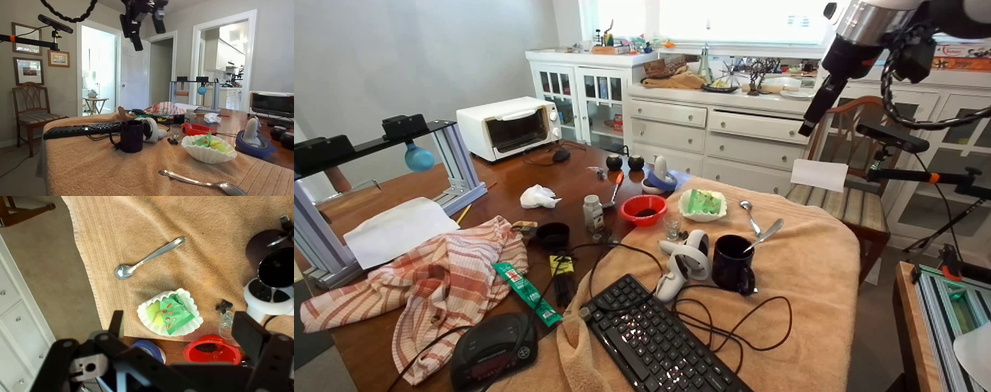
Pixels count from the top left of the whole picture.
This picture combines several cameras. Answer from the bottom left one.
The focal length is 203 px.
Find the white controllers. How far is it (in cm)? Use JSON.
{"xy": [269, 307], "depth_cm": 39.0}
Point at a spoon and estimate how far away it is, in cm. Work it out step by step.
Pixel: (155, 254)
Endpoints: (115, 275), (182, 243)
Span in the image = √((182 − 115)² + (275 − 243)²) = 74 px
Physical span ≈ 19.0 cm
Depth = focal length × physical span ÷ span in the image = 203 × 19.0 ÷ 74 = 52.1 cm
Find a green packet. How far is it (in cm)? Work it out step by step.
Pixel: (179, 317)
Endpoints: (163, 319), (184, 304)
Span in the image = √((184 − 163)² + (319 − 304)²) = 26 px
Physical span ≈ 6.6 cm
Depth = focal length × physical span ÷ span in the image = 203 × 6.6 ÷ 26 = 51.5 cm
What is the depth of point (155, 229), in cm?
45.4
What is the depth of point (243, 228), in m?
0.409
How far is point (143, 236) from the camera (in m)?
0.469
